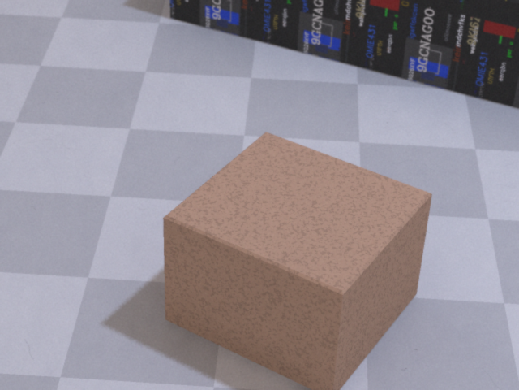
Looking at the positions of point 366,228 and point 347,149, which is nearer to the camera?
point 366,228

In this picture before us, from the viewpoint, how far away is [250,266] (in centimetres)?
34.3

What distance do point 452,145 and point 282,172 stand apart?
127mm

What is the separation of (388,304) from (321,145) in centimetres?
12.0

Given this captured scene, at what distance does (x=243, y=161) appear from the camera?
0.38 metres

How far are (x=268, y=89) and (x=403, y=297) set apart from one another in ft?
0.52

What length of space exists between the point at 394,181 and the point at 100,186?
0.427 ft

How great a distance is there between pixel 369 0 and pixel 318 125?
0.07 metres

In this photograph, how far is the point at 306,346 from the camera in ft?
1.14

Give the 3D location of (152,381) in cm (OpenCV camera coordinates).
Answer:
(-3.5, 6.0, 35.7)

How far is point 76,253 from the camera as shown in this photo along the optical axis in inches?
16.10

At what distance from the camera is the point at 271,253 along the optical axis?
0.34m

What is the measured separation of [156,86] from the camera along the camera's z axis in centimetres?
50.9

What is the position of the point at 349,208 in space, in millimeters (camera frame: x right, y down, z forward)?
(30, 4, 360)

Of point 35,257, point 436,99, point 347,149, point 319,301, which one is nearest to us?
point 319,301

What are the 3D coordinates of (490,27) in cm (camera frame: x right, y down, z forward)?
(10.2, -7.4, 48.8)

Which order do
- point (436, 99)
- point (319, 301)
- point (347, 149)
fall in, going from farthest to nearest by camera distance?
point (436, 99)
point (347, 149)
point (319, 301)

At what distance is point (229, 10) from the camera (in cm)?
54.5

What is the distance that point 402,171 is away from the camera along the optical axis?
46.0cm

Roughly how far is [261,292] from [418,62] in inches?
8.05

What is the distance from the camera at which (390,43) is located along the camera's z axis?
51.4 cm

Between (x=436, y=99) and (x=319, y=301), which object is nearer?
(x=319, y=301)
